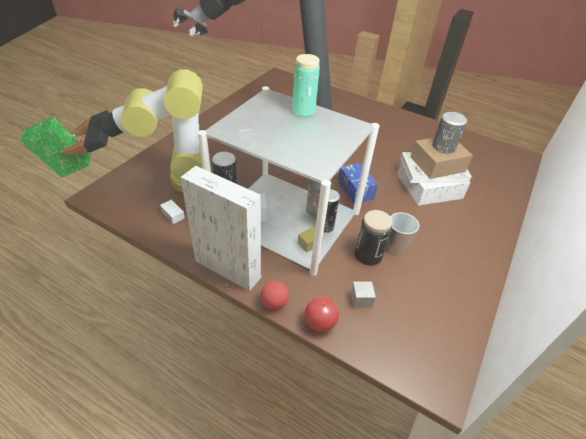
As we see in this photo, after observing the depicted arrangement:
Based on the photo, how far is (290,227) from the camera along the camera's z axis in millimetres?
1241

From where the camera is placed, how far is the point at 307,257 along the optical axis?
1.16 metres

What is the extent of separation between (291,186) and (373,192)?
0.27 m

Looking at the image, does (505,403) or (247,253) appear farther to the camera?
(247,253)

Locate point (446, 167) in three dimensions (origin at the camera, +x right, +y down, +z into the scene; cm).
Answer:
(48.1, -16.4, 128.8)

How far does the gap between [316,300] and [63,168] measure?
2.905 ft

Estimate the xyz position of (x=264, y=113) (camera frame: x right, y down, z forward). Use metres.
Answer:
(-0.075, -0.283, 1.101)

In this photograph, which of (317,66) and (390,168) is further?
(390,168)

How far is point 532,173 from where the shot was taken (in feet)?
4.98

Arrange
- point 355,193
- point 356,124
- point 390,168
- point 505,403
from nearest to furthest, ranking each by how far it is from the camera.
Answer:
point 505,403, point 356,124, point 355,193, point 390,168

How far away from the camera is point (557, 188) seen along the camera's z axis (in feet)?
3.42

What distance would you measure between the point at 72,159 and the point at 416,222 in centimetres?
103.7

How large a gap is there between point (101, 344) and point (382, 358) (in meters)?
1.44

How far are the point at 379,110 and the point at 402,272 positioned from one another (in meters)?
0.89

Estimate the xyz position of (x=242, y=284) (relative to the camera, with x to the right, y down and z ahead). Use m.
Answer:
(-0.131, 0.170, 1.076)

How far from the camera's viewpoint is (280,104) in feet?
3.73

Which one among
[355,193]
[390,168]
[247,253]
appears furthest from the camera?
[390,168]

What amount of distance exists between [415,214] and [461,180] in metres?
0.19

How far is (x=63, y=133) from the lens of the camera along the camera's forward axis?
121.0 centimetres

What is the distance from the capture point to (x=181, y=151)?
49.39 inches

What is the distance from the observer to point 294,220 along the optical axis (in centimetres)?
126.4

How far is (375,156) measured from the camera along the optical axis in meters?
1.54
